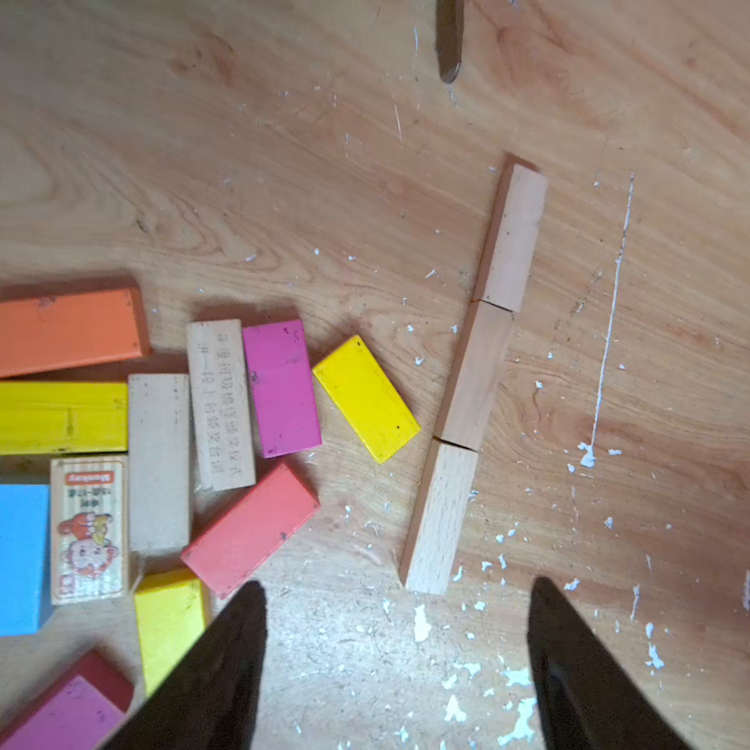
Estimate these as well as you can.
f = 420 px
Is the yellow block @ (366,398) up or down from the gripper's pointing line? Down
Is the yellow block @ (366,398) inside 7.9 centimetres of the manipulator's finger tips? No
